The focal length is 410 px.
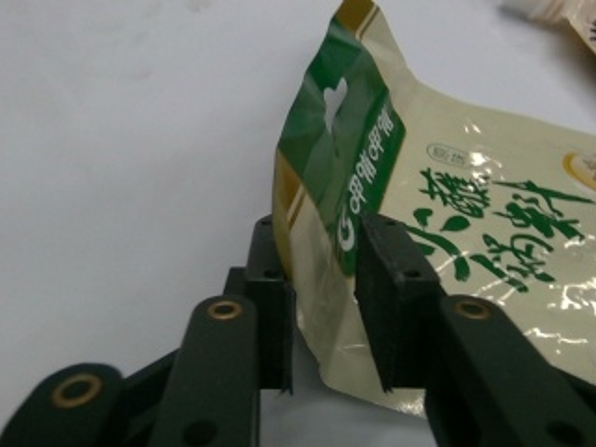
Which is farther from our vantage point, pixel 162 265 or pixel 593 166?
pixel 593 166

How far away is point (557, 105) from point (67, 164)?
0.647 feet

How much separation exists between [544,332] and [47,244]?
0.154m

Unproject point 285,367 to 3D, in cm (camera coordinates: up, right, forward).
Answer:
(-2.8, -0.2, 7.9)

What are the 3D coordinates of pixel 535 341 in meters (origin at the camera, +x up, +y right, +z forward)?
(-0.034, 0.069, 0.119)

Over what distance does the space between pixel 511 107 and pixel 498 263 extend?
0.078 meters

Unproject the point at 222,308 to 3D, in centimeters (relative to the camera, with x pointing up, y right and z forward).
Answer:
(-1.5, -1.3, 7.1)

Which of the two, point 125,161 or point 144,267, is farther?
point 125,161

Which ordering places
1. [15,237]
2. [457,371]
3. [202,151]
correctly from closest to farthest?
[457,371] → [15,237] → [202,151]

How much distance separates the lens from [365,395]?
0.107 metres

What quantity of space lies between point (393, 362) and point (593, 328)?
0.084 m

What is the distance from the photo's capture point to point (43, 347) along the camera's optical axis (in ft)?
0.359

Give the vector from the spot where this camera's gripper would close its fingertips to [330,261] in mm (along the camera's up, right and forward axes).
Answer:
(-2, 2, -18)

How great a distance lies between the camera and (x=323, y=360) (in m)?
0.105

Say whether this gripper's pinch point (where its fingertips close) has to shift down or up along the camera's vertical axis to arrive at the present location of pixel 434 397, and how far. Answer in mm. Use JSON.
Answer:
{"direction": "down", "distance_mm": 23}

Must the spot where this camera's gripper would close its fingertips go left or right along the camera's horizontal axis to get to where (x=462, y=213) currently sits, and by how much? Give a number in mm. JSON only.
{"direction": "right", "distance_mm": 50}

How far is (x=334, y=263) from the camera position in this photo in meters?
0.098

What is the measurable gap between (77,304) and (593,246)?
0.542 ft

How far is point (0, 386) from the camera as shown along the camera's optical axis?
10.3 cm

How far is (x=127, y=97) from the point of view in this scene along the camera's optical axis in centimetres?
16.2

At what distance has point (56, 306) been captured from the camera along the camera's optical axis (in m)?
0.115

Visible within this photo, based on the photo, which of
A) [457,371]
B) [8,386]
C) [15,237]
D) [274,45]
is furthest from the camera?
[274,45]

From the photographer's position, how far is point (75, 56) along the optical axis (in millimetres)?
172

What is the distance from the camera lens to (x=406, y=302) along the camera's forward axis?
7.4 cm

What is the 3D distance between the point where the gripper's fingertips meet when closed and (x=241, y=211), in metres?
0.036

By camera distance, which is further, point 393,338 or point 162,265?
point 162,265
